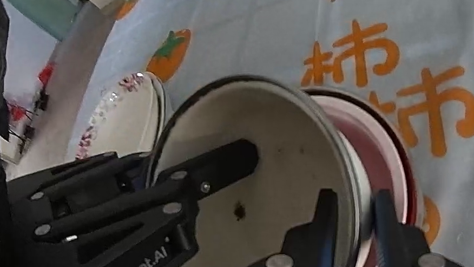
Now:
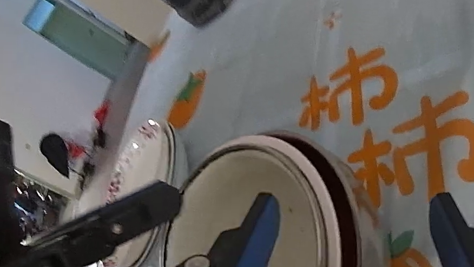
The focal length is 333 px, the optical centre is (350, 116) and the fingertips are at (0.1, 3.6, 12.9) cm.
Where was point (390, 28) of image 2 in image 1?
[393, 7]
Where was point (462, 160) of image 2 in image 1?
[460, 120]
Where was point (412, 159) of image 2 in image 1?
[414, 118]
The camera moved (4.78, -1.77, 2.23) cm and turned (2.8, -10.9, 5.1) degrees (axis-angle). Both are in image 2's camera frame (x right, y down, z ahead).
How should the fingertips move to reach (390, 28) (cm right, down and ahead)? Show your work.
Same point in image 1: (393, 7)
Lens distortion: small
Corrected for the turn = (393, 7) rotated by (-2.8, 10.9, -5.1) degrees = (449, 14)
Parallax in x = 449 − 390 = 59 px
Pixels from centre = 449 − 350 = 99 px
Depth = (focal length × move right − pixels from centre × move ahead) / parallax = (333 × 4.78 − 99 × 2.23) / 59 = (1591.74 − 220.77) / 59 = 1370.97 / 59 = 23.2 cm
Right of the camera ≈ 2.9 cm
Down from the camera ≈ -6.3 cm
From the fingertips = (right, down, depth) − fingertips = (2.9, -6.3, 23.2) − (0.1, 3.6, 12.9) = (2.8, -9.9, 10.3) cm
Between the fingers? no
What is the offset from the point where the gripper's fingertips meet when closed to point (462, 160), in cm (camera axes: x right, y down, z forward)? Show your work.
Same point in image 1: (460, 120)
Lens distortion: small
Corrected for the turn = (460, 120) rotated by (-2.8, 10.9, -5.1) degrees = (537, 124)
Parallax in x = 537 − 462 = 75 px
Pixels from centre = 537 − 350 = 187 px
Depth = (focal length × move right − pixels from centre × move ahead) / parallax = (333 × 4.78 − 187 × 2.23) / 75 = (1591.74 − 417.01) / 75 = 1174.73 / 75 = 15.7 cm
Right of the camera ≈ 5.5 cm
Down from the camera ≈ 2.1 cm
From the fingertips = (right, down, depth) − fingertips = (5.5, 2.1, 15.7) − (0.1, 3.6, 12.9) = (5.4, -1.5, 2.8) cm
Between the fingers? no
